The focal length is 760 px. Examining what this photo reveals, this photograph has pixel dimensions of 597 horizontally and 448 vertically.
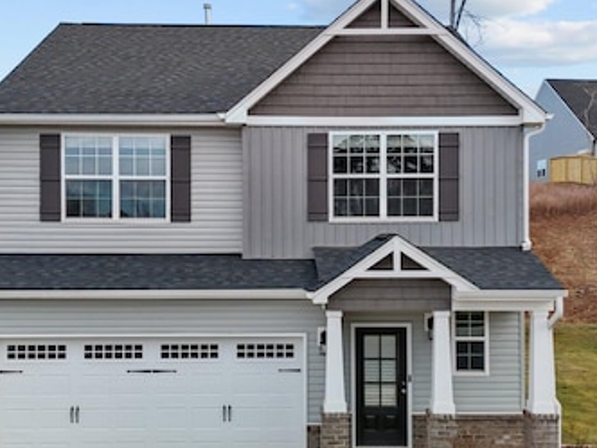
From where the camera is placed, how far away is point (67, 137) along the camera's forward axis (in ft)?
41.5

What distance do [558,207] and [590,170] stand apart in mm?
7241

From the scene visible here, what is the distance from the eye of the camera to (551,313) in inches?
467

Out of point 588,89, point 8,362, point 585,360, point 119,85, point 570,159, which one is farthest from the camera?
point 588,89

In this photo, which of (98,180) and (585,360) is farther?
(585,360)

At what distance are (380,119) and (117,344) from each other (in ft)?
18.4

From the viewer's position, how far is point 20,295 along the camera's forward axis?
1122 centimetres

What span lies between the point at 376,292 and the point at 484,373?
8.92ft

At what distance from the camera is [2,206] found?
1257 centimetres

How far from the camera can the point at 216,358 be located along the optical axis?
1176cm

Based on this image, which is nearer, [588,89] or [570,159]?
[570,159]

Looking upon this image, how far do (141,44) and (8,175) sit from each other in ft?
14.9

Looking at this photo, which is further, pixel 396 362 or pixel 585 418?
pixel 585 418

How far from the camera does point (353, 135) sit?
12.8 m

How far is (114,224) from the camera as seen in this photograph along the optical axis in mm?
12722

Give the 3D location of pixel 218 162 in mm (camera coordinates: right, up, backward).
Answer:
(-1352, 1029, -12878)

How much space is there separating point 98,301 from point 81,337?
61cm

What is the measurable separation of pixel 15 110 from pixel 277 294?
529 centimetres

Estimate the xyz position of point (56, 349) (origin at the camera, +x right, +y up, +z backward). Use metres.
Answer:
(-3.71, -1.93, -11.59)

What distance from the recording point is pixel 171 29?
16.5 metres

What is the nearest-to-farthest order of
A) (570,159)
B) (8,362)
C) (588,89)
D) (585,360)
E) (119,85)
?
(8,362) → (119,85) → (585,360) → (570,159) → (588,89)

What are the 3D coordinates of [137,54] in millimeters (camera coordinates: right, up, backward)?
(-3195, 3349, -15188)

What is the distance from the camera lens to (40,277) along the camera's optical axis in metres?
11.6
